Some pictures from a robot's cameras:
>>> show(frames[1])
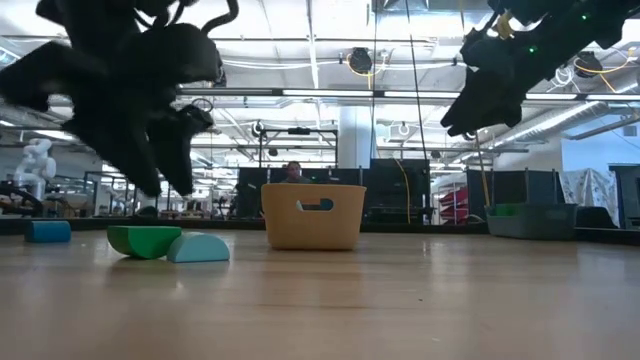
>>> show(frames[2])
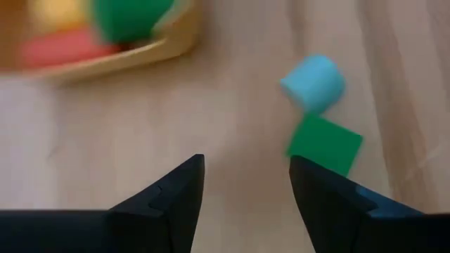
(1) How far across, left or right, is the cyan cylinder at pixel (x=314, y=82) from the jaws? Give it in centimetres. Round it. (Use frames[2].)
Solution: right 5 cm
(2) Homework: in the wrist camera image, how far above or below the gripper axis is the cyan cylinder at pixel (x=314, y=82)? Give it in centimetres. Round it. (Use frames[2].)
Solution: up 3 cm
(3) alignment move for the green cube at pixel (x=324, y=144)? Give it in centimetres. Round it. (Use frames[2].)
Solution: right 5 cm and up 0 cm
